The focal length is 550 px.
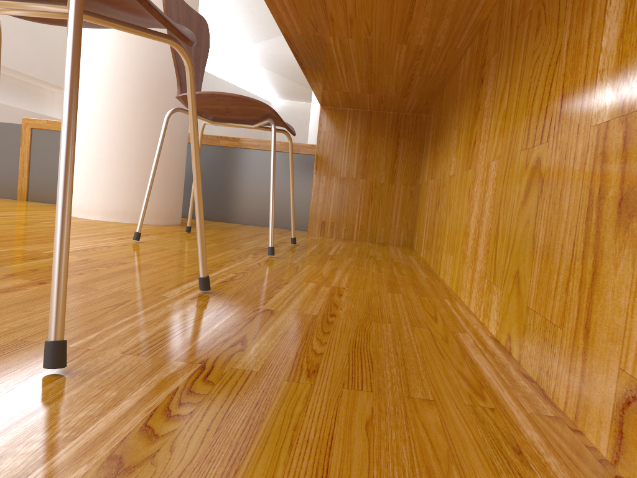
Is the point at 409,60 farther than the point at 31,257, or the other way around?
the point at 409,60

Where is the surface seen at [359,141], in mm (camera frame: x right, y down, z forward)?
(175, -412, 2334)

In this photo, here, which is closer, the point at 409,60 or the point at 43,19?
the point at 43,19

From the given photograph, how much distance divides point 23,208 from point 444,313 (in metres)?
1.93

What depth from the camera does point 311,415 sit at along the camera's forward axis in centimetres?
42

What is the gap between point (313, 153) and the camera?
102 inches

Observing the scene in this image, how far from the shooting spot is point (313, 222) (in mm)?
2376

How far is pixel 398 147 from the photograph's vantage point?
7.61 feet

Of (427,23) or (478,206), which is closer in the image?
(478,206)

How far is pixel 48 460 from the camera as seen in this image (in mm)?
316

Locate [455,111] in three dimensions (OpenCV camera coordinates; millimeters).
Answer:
(353, -329, 1419)

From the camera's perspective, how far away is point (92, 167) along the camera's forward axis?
2018mm

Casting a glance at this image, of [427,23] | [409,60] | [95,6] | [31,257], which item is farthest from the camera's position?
[409,60]

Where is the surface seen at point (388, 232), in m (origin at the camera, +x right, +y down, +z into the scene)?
(0.30, -0.03, 2.35)

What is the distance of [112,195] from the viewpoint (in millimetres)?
2016

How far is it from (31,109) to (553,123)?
4.86 metres

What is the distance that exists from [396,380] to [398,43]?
3.32ft

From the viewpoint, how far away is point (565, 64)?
1.91 ft

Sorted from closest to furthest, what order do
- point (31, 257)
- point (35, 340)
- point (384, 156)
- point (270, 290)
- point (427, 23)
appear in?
point (35, 340) < point (270, 290) < point (31, 257) < point (427, 23) < point (384, 156)

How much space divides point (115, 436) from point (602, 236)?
39cm

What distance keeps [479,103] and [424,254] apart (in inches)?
31.0

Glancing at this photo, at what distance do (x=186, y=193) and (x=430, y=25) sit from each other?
1.76m

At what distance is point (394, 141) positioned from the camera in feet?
7.61
